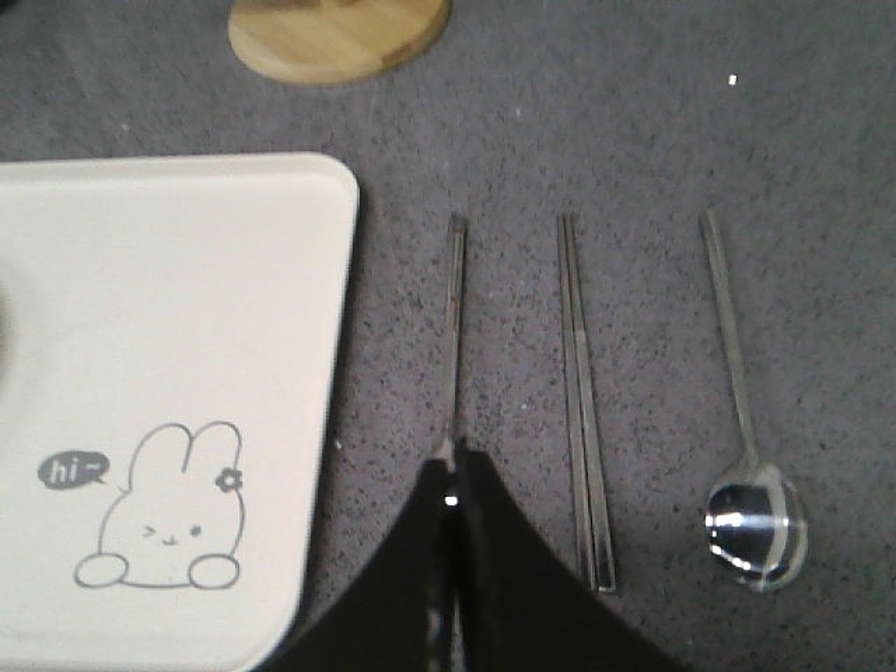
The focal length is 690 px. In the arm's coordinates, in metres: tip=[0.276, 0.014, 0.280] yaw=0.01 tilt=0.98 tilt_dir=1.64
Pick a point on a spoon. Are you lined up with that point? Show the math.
Spoon: pixel (758, 528)
Going straight down, the gripper lands at: (499, 670)
Gap right in the image ≈ 0.101 m
Gap up in the image ≈ 0.047 m
Image right, in the arm's axes = (cos(yaw), sin(yaw)) = (cos(0.01), sin(0.01)) = (1.000, 0.010)
Image up, in the arm's axes = (-sin(yaw), cos(yaw)) = (-0.010, 1.000)
Move = gap right · image right + gap up · image up = 0.101 · (1.000, 0.010) + 0.047 · (-0.010, 1.000) = (0.101, 0.048) m
Target = tip + move = (0.276, 0.014) + (0.101, 0.048) = (0.377, 0.062) m
Distance to move = √(0.101² + 0.048²) = 0.112 m
Lined up (within 0.02 m)? 0.112 ≥ 0.02, so no
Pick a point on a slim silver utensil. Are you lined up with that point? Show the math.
Slim silver utensil: pixel (590, 496)
Going straight down, the gripper lands at: (499, 670)
Gap right in the image ≈ 0.040 m
Gap up in the image ≈ 0.062 m
Image right, in the arm's axes = (cos(yaw), sin(yaw)) = (cos(0.01), sin(0.01)) = (1.000, 0.010)
Image up, in the arm's axes = (-sin(yaw), cos(yaw)) = (-0.010, 1.000)
Move = gap right · image right + gap up · image up = 0.040 · (1.000, 0.010) + 0.062 · (-0.010, 1.000) = (0.039, 0.062) m
Target = tip + move = (0.276, 0.014) + (0.039, 0.062) = (0.315, 0.076) m
Distance to move = √(0.039² + 0.062²) = 0.073 m
Lined up (within 0.02 m)? 0.073 ≥ 0.02, so no
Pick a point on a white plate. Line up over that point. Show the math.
White plate: pixel (172, 287)
Going straight down, the gripper lands at: (499, 670)
Gap right in the image ≈ -0.156 m
Gap up in the image ≈ 0.177 m
Image right, in the arm's axes = (cos(yaw), sin(yaw)) = (cos(0.01), sin(0.01)) = (1.000, 0.010)
Image up, in the arm's axes = (-sin(yaw), cos(yaw)) = (-0.010, 1.000)
Move = gap right · image right + gap up · image up = -0.156 · (1.000, 0.010) + 0.177 · (-0.010, 1.000) = (-0.158, 0.175) m
Target = tip + move = (0.276, 0.014) + (-0.158, 0.175) = (0.118, 0.189) m
Distance to move = √((-0.158)² + 0.175²) = 0.236 m
Lined up already (within 0.02 m)? 0.236 ≥ 0.02, so no
